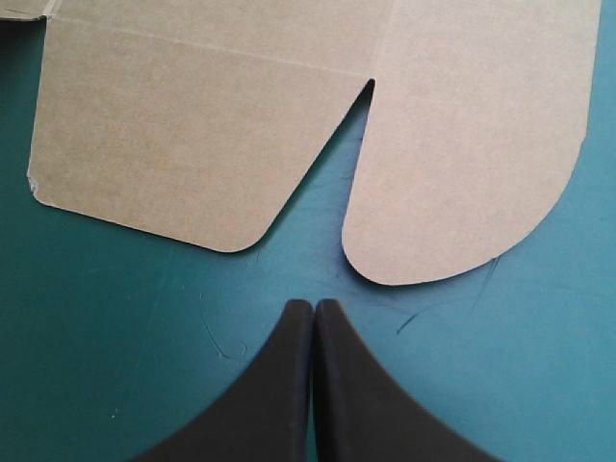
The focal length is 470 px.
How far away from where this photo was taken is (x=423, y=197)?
19.1 cm

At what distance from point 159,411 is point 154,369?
0.054ft

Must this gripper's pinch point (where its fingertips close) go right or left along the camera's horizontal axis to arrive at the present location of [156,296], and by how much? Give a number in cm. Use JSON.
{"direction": "left", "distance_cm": 6.7}

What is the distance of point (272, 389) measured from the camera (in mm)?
79

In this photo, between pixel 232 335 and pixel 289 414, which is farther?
pixel 232 335

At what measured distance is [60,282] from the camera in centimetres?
21.2

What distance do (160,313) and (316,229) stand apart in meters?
0.076

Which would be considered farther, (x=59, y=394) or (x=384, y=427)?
(x=59, y=394)

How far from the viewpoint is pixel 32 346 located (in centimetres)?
20.5

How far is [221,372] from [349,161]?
10.4 cm

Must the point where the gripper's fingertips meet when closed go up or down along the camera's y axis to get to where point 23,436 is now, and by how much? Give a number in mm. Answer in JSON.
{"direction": "down", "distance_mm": 61}

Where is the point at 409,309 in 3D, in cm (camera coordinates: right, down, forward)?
(4.0, 3.9, 18.5)

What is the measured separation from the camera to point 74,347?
0.204 m

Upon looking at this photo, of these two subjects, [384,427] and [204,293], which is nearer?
[384,427]

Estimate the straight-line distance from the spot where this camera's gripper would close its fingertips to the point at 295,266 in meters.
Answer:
0.078

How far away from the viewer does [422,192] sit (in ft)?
0.630

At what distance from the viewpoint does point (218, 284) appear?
0.206m

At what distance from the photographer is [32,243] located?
0.218 metres

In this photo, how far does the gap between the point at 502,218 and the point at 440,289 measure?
0.037 m

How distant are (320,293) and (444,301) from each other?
0.160ft

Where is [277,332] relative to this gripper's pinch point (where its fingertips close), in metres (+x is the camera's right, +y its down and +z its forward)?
(-0.007, -0.006, -0.023)

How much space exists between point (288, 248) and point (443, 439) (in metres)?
0.141

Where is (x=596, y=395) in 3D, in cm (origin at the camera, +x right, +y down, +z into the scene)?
(10.1, 6.5, 16.8)

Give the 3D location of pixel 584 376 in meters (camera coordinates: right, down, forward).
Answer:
(0.099, 0.060, 0.170)

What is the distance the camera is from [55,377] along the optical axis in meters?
0.201
